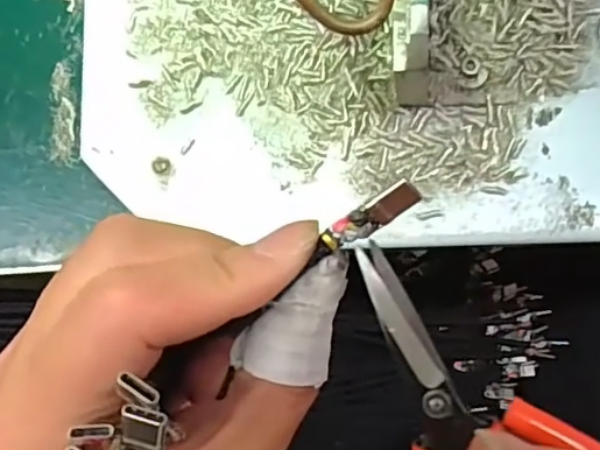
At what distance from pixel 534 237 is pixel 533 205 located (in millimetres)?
11

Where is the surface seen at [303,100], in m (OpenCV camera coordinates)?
(0.002, -0.043, 0.231)

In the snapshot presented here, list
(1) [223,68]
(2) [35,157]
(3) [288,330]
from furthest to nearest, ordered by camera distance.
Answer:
(2) [35,157] → (1) [223,68] → (3) [288,330]

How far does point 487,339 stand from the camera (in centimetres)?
41.4

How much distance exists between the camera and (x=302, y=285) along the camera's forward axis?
0.467ft

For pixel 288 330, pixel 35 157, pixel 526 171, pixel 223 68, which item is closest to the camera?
pixel 288 330

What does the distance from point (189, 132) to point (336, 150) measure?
0.05 meters

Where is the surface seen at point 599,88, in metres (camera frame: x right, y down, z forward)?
(0.101, -0.046, 0.212)

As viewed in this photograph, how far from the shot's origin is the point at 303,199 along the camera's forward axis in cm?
22.8

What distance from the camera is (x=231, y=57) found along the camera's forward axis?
0.779 feet

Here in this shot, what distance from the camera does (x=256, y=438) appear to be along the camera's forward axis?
0.15 m

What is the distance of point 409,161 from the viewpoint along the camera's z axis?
22.0 centimetres

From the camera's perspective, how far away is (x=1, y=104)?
0.27 meters

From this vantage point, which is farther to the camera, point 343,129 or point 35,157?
point 35,157

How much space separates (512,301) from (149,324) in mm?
350

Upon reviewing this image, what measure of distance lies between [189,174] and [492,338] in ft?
0.84

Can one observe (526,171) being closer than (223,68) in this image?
Yes

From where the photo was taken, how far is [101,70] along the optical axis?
248 millimetres

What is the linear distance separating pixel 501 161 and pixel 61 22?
0.18 metres

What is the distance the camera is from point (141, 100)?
9.54 inches

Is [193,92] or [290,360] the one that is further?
[193,92]

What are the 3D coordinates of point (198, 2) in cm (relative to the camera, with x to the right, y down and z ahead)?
(-3.5, -8.0, 24.2)
